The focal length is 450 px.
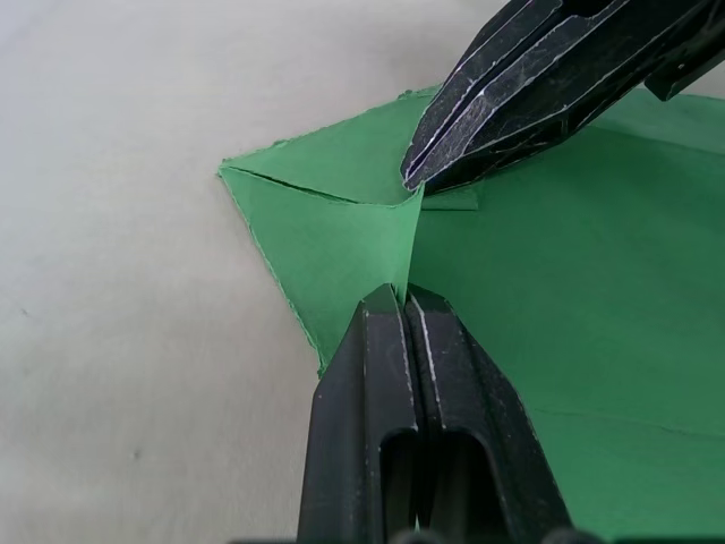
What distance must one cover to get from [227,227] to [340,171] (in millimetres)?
33

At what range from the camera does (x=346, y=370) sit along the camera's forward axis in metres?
0.07

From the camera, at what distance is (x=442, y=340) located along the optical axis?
6.9 cm

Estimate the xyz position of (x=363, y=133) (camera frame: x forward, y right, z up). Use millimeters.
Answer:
(128, 0, 39)

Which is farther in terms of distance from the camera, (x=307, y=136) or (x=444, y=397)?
(x=307, y=136)

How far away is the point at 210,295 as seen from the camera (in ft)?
0.35

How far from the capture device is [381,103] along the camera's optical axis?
13.9cm

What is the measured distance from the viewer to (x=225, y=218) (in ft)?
0.38

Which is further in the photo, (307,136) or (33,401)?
(307,136)

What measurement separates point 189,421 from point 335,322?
0.04 m

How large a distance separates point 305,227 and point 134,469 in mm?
63

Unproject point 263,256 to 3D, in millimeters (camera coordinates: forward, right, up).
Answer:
(108, -24, 3)

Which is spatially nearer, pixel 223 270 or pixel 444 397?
pixel 444 397

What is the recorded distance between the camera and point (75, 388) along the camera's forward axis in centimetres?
9.2

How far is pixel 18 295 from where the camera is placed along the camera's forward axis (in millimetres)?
101

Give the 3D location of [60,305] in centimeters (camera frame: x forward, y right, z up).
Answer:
(10.1, -6.9, -0.8)

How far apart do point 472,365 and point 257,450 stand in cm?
4.8

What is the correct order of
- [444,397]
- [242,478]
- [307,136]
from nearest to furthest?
1. [444,397]
2. [242,478]
3. [307,136]

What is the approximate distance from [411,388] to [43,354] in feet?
0.27

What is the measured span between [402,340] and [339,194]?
0.06 m

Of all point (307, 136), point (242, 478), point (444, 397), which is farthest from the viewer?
point (307, 136)

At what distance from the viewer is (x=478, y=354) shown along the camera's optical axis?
2.73 inches

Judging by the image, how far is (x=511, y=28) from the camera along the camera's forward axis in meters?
0.10
